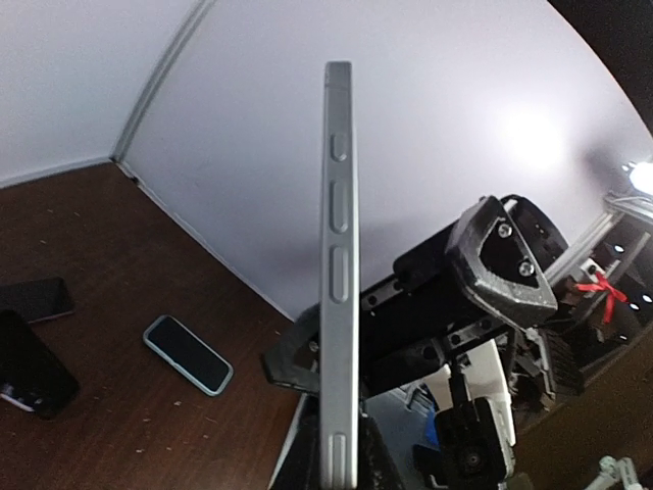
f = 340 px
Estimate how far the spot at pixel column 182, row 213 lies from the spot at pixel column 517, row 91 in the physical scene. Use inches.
Roughly 33.0 inches in a straight line.
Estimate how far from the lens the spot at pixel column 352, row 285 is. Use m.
0.069 meters, roughly.
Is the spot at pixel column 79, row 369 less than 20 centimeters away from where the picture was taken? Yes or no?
no
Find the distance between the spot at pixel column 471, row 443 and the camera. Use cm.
The spot at pixel column 471, row 443 sits about 15.4 centimeters away.
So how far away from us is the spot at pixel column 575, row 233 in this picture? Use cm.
The depth is 66.7 centimeters.
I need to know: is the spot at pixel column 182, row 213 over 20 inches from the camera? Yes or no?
yes
